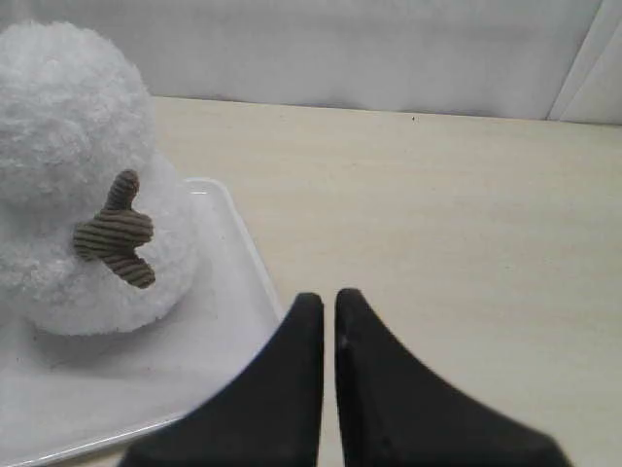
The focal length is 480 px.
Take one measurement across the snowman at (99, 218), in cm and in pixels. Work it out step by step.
Real size ≈ 17.4 cm
Opposite edges: (99, 36), (99, 333)
Size in the image = 333 - 36 = 297 px
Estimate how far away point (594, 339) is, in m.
0.367
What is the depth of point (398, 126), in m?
0.664
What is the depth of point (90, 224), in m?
0.251
